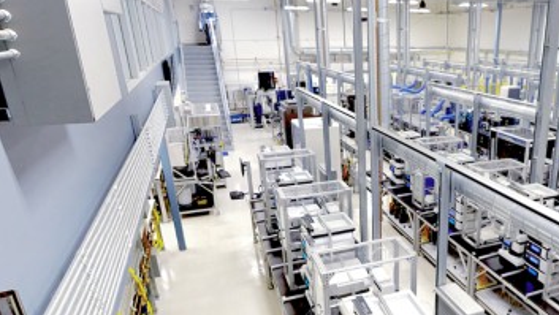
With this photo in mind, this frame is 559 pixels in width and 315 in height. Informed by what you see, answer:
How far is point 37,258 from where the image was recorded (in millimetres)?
2571

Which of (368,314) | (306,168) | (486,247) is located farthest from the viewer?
(306,168)

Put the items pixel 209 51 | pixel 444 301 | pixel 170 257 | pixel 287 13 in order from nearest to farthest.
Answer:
pixel 444 301 < pixel 170 257 < pixel 287 13 < pixel 209 51

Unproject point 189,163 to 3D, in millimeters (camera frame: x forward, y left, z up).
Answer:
(9788, 1603, -188)

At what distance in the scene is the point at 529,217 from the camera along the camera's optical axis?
211 cm

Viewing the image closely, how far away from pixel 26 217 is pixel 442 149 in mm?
6695

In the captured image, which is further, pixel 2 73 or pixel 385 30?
pixel 385 30

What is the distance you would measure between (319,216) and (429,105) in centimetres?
639

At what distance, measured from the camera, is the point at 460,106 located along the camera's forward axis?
1092 centimetres

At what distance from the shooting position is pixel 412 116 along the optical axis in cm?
1240

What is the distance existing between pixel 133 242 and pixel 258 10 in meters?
17.0

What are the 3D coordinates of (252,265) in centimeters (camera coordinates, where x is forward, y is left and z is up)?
(767, 34, -183)

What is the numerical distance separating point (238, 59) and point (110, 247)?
17.7 metres

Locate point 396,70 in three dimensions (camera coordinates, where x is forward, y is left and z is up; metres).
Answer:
(13.65, -3.79, 2.72)

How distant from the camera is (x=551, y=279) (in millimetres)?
4079

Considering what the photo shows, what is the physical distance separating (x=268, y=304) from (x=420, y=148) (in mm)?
3893

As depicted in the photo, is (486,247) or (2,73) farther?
(486,247)

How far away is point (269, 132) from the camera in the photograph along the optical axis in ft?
56.4

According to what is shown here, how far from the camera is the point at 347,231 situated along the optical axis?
466 cm

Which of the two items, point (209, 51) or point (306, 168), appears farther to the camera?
point (209, 51)

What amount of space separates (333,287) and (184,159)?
6281 millimetres

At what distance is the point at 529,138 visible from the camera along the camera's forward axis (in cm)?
753

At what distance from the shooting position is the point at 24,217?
2479 millimetres
